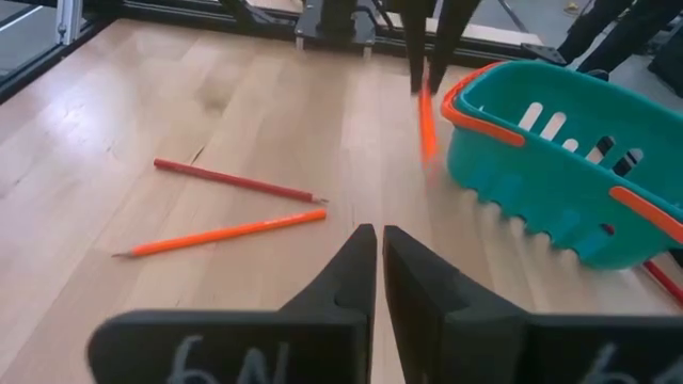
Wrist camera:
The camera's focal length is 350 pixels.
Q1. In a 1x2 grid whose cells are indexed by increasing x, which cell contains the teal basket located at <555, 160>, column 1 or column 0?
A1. column 1

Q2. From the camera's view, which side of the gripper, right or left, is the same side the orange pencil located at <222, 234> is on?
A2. left

